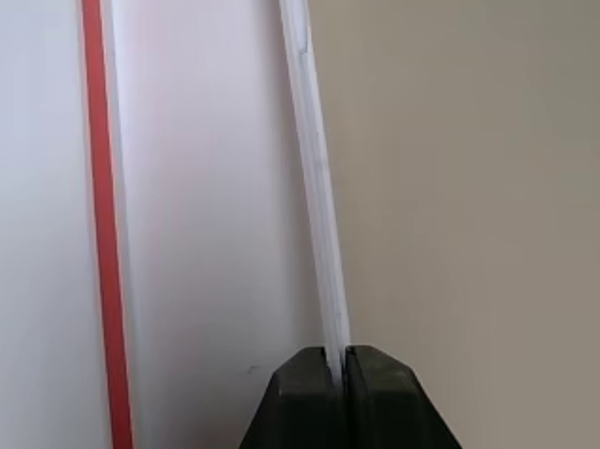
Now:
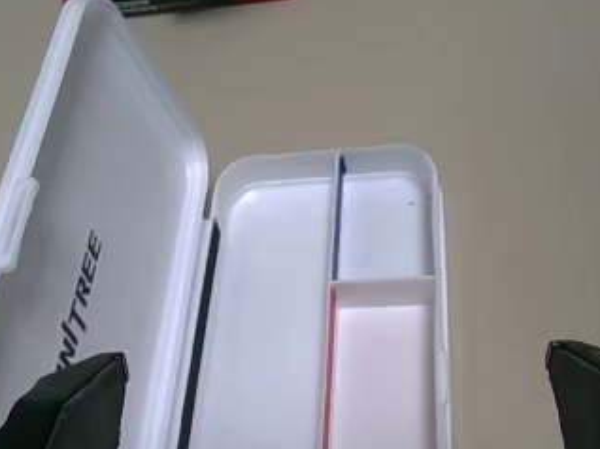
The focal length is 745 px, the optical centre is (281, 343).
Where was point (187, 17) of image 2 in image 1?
out of view
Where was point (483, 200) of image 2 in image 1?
out of view
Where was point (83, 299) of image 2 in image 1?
out of view
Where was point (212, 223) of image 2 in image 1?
out of view
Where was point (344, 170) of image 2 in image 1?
out of view
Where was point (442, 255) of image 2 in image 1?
out of view
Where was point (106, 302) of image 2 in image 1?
out of view
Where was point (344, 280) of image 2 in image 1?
out of view
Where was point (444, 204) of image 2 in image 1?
out of view
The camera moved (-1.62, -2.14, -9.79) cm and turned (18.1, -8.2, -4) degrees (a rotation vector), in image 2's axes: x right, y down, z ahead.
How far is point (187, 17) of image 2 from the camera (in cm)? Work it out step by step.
Same point in image 1: out of view, so can't triangulate
Depth by eye ≈ 36.5 cm
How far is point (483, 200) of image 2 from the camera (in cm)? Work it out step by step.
Same point in image 1: out of view, so can't triangulate
Depth by eye ≈ 27.6 cm
